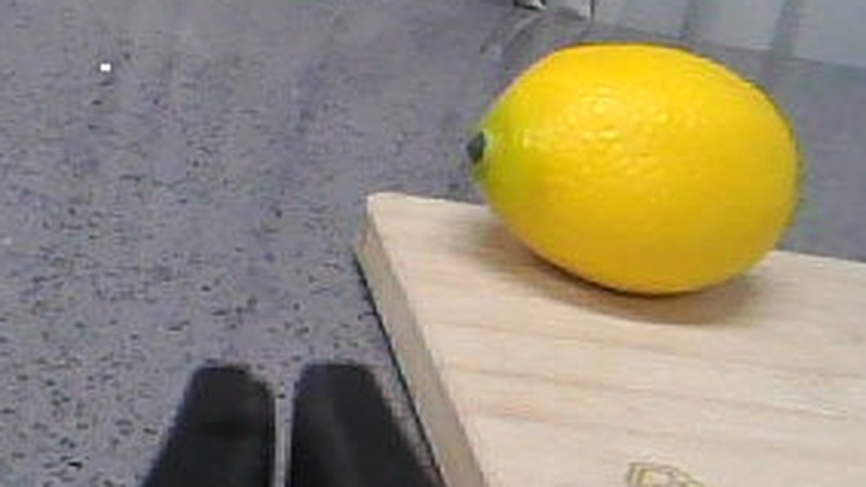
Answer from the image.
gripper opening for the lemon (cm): 7.8
